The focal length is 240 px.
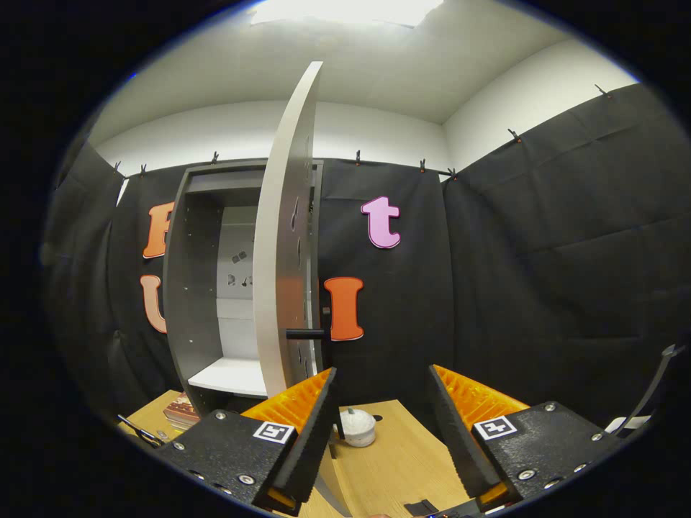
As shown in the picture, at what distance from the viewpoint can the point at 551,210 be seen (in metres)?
0.448

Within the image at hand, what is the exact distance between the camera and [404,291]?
2.497ft

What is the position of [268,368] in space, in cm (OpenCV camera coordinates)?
(-5.2, 7.8, 12.6)

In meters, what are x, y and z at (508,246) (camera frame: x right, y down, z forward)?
(0.516, -0.050, 0.601)

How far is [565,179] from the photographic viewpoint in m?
0.393

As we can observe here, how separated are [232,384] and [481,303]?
2.595ft

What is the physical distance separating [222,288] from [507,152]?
42.26 inches

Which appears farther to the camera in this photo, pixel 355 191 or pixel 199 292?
pixel 355 191

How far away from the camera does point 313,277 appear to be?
1.414 feet

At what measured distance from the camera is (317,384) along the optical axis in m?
0.125

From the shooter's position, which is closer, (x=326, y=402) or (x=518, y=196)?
(x=326, y=402)

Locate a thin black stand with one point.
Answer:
[656, 385]

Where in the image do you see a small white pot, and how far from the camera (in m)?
(358, 428), 0.422 m

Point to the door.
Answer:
[284,251]

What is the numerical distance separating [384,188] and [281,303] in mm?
775

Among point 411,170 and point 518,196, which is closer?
point 518,196

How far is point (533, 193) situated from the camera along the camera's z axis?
1.672ft

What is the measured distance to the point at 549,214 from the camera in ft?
1.498

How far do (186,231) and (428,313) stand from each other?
797mm

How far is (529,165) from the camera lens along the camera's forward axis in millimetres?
518

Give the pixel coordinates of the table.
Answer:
(391,460)
